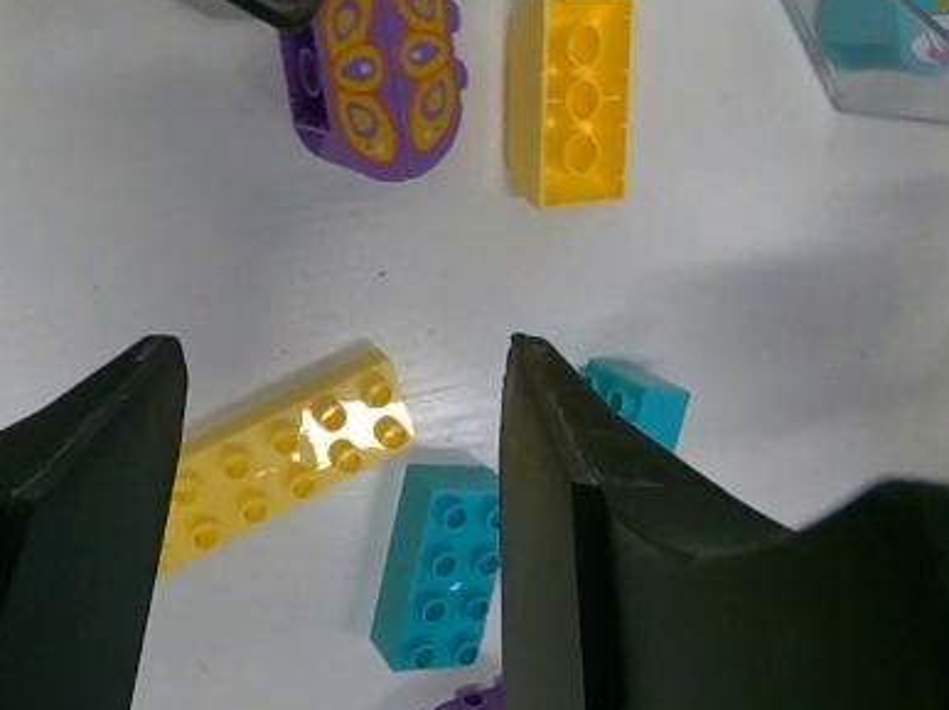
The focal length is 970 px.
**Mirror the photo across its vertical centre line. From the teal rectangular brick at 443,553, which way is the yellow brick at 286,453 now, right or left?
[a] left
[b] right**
[b]

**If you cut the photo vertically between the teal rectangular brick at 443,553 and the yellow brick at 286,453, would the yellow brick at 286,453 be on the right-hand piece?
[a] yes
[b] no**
[b]

